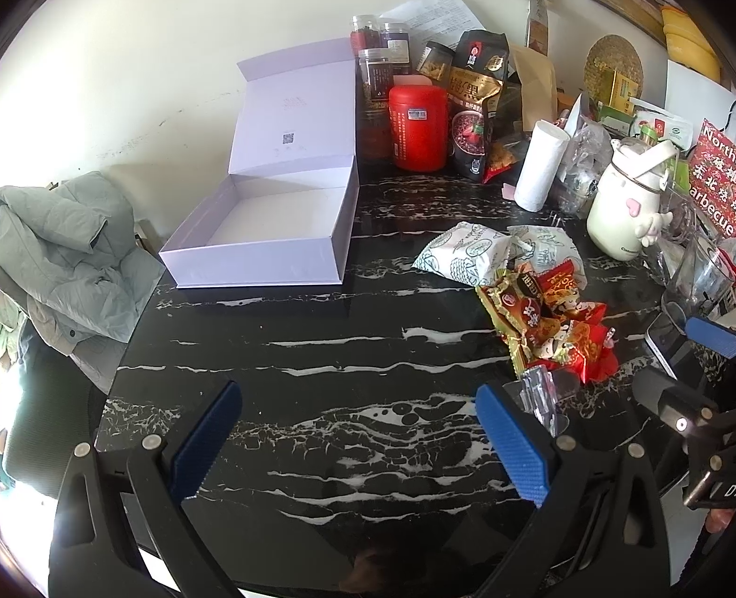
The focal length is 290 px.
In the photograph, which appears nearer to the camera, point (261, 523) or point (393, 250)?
point (261, 523)

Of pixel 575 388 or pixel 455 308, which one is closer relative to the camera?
pixel 575 388

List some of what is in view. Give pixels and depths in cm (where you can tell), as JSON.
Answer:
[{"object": "open lilac box", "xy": [271, 235]}, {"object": "worktop", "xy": [322, 352], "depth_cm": 24.6}]

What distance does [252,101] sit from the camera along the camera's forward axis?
42.6 centimetres

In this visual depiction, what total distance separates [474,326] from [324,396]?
146 millimetres

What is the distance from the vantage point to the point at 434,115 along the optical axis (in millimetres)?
395

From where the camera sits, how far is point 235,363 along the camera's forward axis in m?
0.242

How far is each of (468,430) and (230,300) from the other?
10.68 inches

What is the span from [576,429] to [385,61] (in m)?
0.574

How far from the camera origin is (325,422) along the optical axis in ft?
0.664

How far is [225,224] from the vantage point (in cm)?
40.9

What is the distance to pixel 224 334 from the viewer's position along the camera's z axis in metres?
0.266

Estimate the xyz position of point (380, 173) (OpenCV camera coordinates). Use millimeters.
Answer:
(24, -224, 481)

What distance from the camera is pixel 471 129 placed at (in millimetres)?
395

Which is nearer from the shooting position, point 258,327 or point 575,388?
point 575,388

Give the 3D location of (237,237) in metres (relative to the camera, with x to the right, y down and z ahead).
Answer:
(-0.188, -0.089, 0.378)

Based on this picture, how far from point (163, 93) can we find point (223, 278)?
645 mm

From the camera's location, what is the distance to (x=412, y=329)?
0.254 metres
